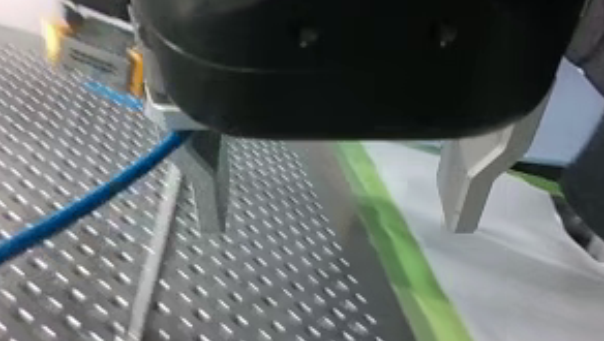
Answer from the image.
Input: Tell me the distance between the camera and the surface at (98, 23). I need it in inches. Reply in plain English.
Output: Around 14.7 in.
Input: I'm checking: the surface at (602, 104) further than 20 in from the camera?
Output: yes
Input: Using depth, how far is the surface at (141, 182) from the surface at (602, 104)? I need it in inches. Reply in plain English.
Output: Looks like 31.7 in.
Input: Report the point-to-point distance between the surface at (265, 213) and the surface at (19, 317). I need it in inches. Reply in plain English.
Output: They're about 7.8 in apart.
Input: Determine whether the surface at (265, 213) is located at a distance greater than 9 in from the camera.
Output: yes
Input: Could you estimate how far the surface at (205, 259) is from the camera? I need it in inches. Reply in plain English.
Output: Around 14.2 in.
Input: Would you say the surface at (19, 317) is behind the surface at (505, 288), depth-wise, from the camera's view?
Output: no
